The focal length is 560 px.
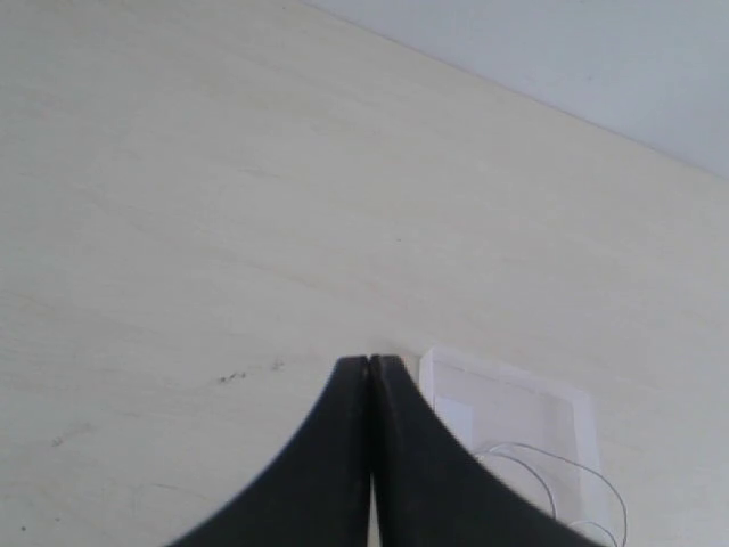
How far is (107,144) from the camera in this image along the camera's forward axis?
1.170ft

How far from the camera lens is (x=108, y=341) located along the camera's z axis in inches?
11.31

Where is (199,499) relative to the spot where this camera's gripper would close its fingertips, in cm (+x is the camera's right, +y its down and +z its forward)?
(-7.7, 8.4, 14.2)

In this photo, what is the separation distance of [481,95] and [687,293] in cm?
25.9

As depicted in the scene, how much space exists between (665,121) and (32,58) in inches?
22.00

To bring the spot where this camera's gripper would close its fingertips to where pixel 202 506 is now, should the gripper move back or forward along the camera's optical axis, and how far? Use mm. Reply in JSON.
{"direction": "forward", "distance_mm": 141}

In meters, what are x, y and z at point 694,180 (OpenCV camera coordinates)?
(0.356, -0.073, 0.608)

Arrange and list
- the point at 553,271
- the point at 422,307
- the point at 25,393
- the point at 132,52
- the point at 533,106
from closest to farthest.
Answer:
1. the point at 25,393
2. the point at 422,307
3. the point at 132,52
4. the point at 553,271
5. the point at 533,106

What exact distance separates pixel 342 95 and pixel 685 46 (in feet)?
1.014

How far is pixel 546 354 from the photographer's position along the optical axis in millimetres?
390

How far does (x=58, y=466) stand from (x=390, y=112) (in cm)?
35.5

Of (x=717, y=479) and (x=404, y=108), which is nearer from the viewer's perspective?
(x=717, y=479)

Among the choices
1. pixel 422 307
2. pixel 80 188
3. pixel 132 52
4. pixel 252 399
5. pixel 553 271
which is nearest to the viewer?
pixel 252 399

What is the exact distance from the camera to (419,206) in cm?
43.0

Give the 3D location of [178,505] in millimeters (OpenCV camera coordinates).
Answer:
(-84, 117, 257)

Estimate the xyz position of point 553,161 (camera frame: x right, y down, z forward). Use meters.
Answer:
(0.180, -0.082, 0.533)

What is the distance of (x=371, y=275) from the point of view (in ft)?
1.229

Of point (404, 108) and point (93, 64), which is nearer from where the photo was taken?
point (93, 64)

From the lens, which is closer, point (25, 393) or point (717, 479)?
point (25, 393)

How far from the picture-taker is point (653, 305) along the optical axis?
0.463 meters

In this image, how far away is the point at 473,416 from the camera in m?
0.341

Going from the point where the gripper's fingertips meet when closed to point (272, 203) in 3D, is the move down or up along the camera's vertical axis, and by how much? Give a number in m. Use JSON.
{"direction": "up", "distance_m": 0.062}

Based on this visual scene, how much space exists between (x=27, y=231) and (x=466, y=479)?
305 millimetres

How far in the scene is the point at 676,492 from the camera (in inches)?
14.33

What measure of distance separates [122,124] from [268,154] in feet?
0.316

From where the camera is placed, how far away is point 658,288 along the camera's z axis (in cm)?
47.9

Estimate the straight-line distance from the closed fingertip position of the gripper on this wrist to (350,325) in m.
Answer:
0.227
